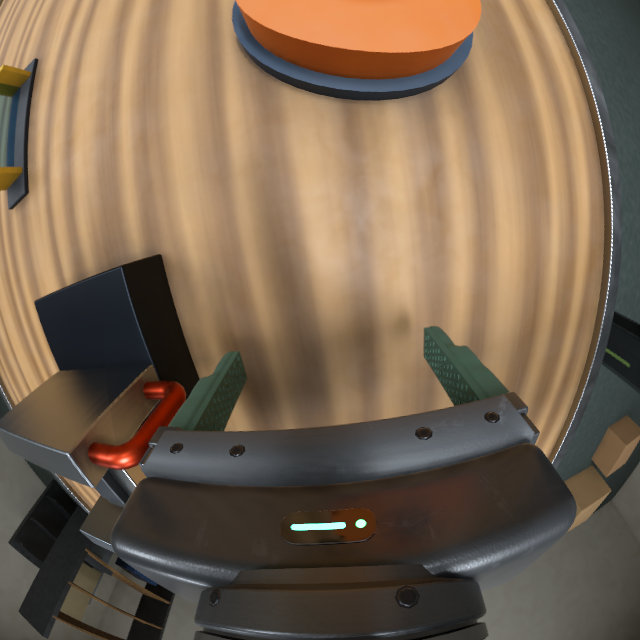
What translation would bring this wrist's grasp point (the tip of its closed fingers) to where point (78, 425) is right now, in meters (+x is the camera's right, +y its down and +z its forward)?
(-0.132, 0.034, -0.066)

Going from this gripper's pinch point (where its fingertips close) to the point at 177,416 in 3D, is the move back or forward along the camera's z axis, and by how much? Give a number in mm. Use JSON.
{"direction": "back", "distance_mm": 58}

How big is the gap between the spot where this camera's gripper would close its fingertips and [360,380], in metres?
0.067

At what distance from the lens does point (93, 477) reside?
0.086 metres

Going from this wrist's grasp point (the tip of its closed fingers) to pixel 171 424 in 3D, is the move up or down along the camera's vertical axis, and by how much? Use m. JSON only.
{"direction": "down", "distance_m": 0.024}

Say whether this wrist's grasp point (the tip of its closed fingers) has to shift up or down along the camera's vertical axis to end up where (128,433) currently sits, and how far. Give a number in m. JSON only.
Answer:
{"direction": "down", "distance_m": 0.044}

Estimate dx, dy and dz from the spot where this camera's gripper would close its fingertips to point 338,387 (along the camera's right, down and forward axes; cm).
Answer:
(0.8, 3.5, 5.8)

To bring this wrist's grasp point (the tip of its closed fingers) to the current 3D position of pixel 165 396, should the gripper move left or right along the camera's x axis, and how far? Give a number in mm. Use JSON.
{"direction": "left", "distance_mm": 93}

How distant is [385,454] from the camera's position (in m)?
0.060

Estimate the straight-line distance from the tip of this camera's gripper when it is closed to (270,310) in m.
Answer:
0.063

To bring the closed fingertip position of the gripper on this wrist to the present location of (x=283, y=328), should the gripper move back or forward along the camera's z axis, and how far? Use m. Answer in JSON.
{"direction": "forward", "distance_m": 0.041}

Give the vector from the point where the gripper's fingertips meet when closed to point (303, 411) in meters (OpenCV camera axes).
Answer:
(-0.022, 0.059, 0.068)

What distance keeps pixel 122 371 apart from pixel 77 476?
8.3 centimetres

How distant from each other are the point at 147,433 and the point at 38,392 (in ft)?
0.480

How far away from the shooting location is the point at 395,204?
0.557ft

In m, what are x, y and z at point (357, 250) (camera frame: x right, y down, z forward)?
(0.025, -0.047, 0.182)

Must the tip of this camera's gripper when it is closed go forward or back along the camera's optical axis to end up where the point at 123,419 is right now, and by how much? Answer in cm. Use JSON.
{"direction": "back", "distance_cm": 4.1}

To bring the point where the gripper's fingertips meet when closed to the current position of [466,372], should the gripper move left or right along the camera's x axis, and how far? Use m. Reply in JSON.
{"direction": "right", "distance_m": 0.055}

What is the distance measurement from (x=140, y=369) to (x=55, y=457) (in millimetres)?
83

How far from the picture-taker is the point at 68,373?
0.160 m
